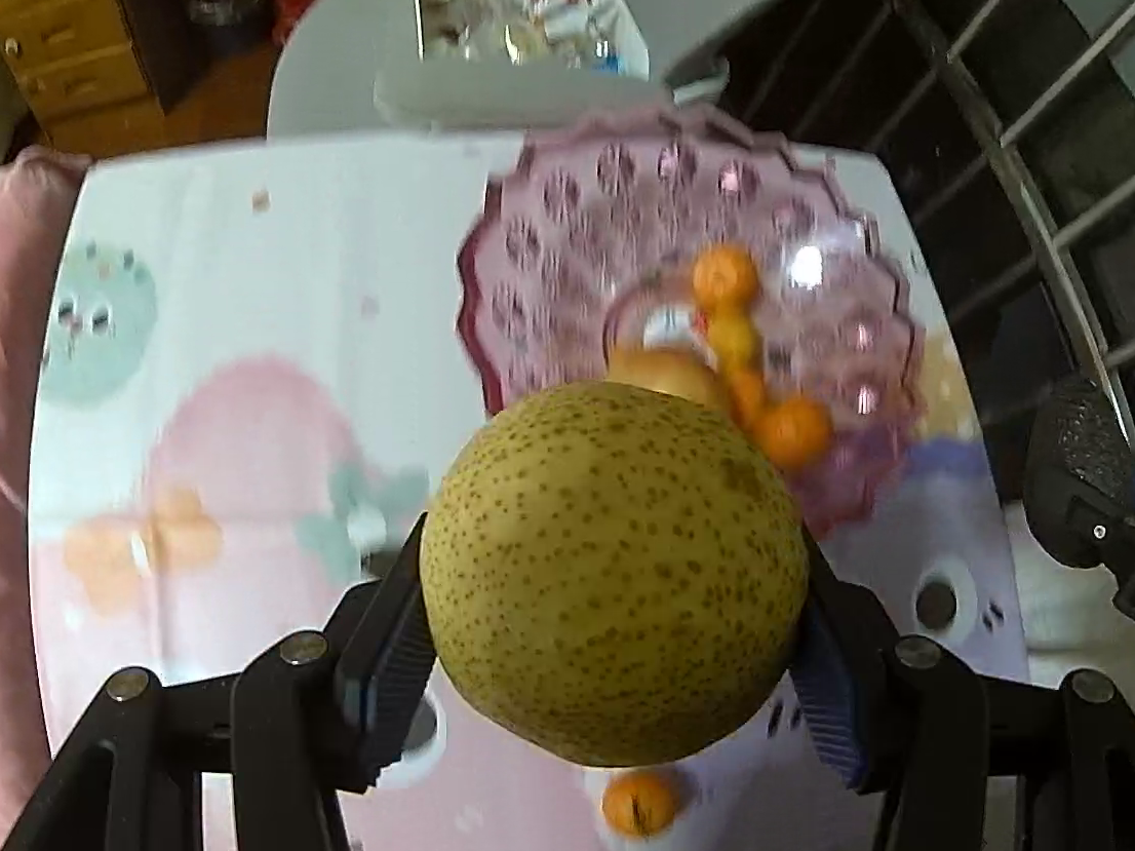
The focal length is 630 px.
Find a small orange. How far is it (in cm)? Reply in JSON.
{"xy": [721, 276], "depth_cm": 38.2}
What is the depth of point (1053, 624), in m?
0.370
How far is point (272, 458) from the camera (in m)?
0.315
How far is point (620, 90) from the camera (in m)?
0.460
